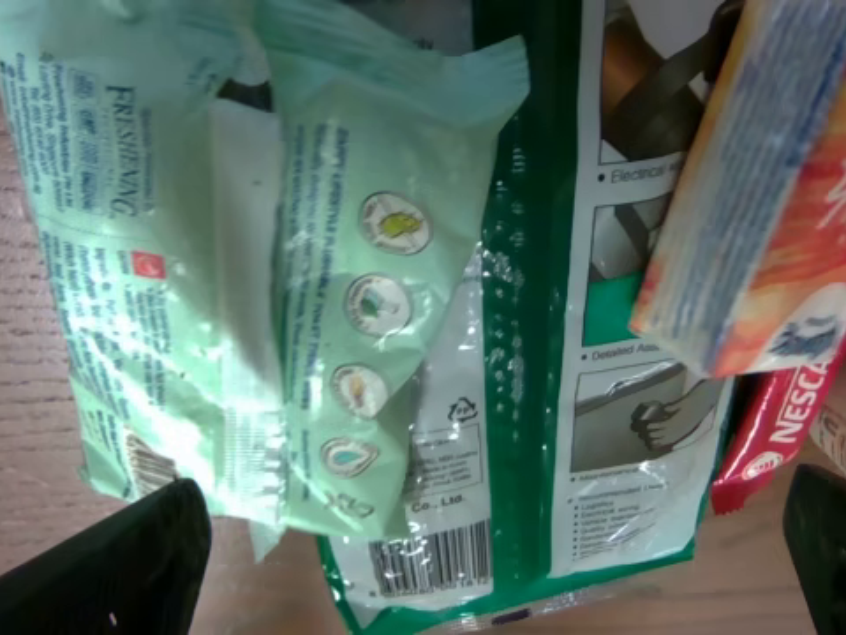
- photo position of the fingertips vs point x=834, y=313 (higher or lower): Lower.
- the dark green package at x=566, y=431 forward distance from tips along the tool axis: 6 centimetres.
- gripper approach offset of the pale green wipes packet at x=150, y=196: 2 centimetres.
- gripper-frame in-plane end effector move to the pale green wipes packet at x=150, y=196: 5 centimetres to the left, 5 centimetres up.
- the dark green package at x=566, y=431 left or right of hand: Right.
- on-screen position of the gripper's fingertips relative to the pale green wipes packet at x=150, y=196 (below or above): Below.
